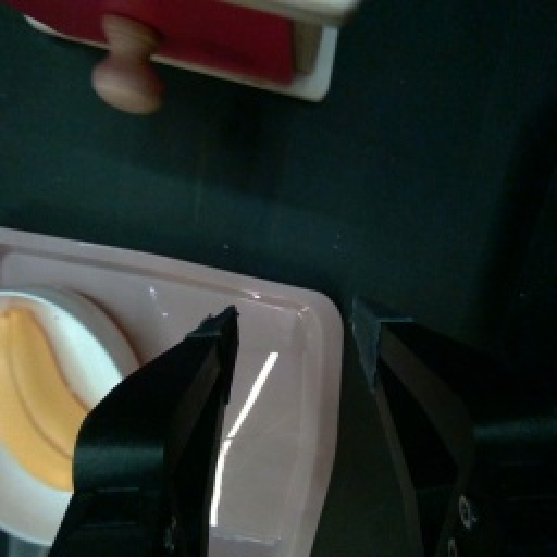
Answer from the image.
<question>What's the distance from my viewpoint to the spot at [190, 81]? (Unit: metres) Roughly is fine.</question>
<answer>about 0.24 metres</answer>
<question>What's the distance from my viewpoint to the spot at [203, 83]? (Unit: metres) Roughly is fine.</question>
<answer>about 0.24 metres</answer>
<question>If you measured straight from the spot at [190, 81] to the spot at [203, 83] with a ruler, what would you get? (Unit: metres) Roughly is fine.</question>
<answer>about 0.01 metres</answer>
